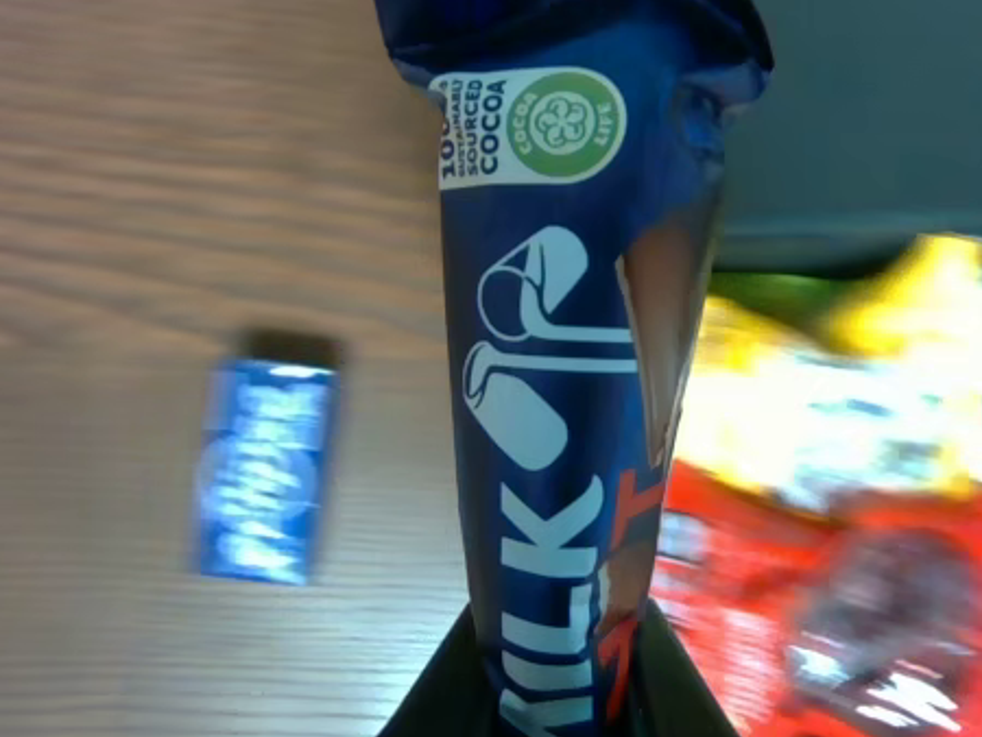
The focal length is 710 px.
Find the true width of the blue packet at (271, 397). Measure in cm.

It's about 4.1 centimetres across.

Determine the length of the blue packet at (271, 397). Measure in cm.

I make the blue packet at (271, 397) about 7.6 centimetres.

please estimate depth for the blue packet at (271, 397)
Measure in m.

Approximately 0.243 metres.

